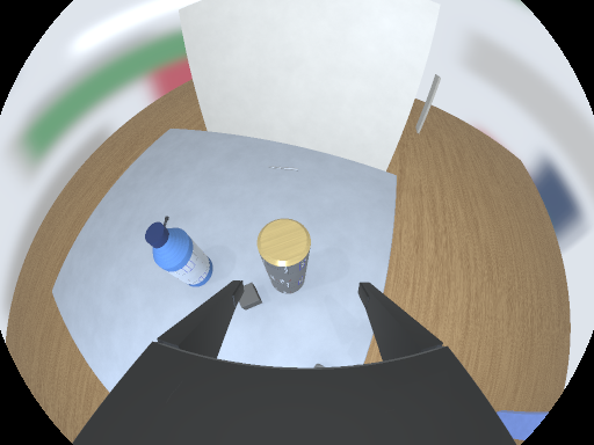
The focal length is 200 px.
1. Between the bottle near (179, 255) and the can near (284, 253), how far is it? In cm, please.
14.1
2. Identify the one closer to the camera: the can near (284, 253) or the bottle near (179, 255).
can
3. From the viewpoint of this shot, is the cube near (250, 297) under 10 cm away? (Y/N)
N.
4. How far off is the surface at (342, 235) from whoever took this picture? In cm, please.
34.3
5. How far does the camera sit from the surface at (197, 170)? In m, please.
0.435
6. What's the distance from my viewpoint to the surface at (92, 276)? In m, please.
0.269
